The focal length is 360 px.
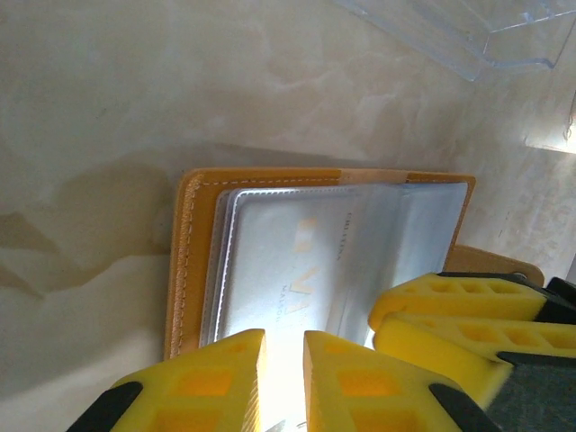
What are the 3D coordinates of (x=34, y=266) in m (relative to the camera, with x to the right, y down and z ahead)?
(-0.053, 0.010, 0.074)

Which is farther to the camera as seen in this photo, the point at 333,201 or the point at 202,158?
the point at 333,201

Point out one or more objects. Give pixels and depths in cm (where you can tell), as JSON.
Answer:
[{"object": "clear plastic tray", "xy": [468, 35]}, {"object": "pocket", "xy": [306, 260], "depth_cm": 11.4}]

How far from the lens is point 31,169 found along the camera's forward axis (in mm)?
69

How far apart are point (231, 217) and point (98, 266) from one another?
0.033 meters

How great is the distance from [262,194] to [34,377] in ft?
0.227

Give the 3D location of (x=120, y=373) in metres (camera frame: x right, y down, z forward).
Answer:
(-0.044, 0.042, 0.095)

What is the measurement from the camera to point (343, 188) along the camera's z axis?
0.381 feet

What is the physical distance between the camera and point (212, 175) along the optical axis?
85 millimetres

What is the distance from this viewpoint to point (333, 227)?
118 millimetres

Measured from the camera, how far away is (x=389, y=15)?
11.7 centimetres

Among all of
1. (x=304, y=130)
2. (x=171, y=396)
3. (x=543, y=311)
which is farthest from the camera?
(x=543, y=311)

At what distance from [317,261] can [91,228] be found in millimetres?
68

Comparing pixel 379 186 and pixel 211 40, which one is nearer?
pixel 211 40

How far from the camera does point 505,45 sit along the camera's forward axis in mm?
173

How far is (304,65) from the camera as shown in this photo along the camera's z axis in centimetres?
10.2

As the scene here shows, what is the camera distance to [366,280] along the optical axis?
0.464 ft

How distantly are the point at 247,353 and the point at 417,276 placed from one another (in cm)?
11.4
